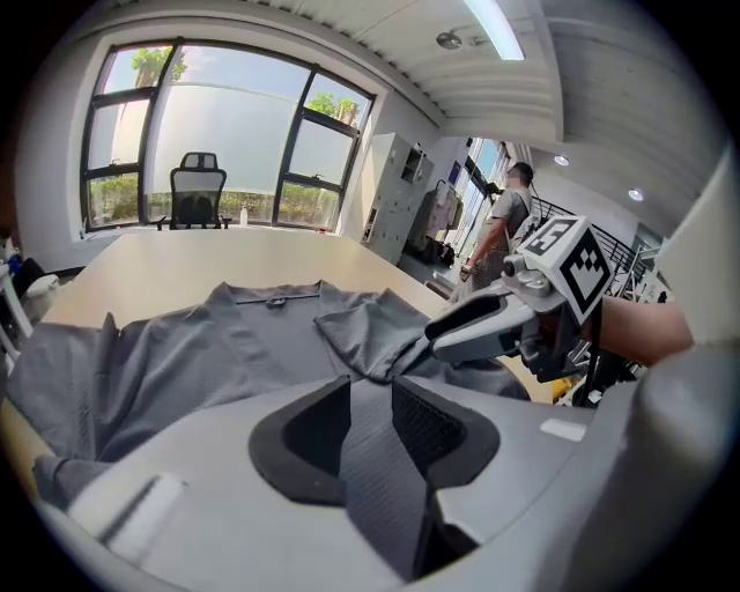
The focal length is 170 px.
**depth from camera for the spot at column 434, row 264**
It's about 3.368 metres away.

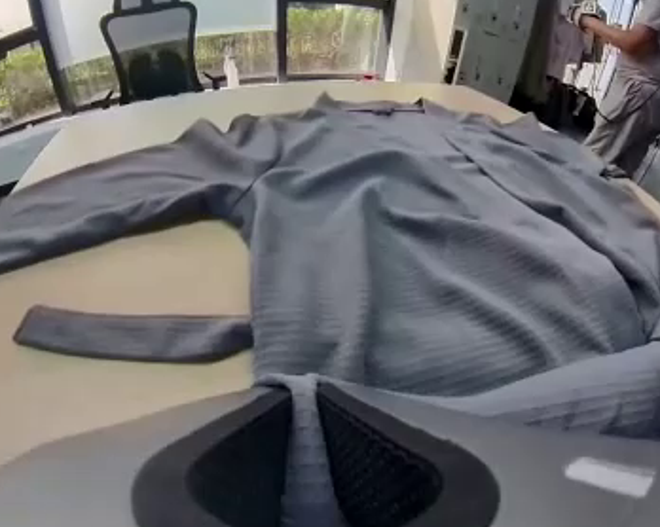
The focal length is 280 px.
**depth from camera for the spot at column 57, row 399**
It's about 0.110 metres away.

